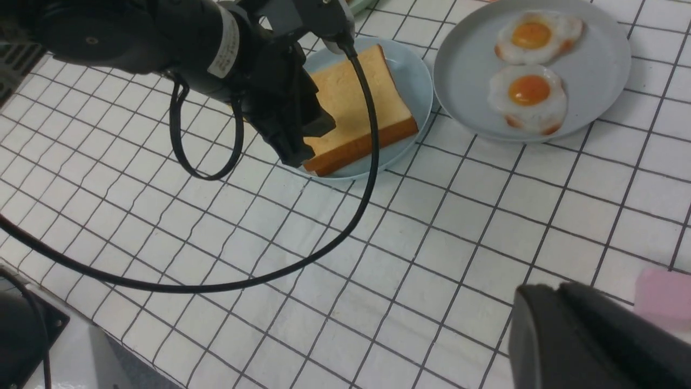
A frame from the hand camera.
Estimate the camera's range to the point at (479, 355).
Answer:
The point at (479, 355) sits about 0.403 m away.
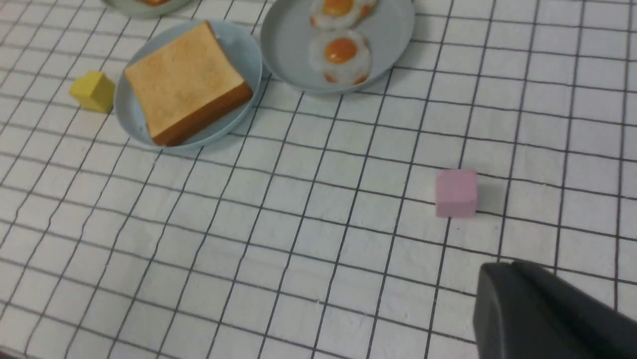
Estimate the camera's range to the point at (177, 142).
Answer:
The point at (177, 142) sits about 0.526 m away.
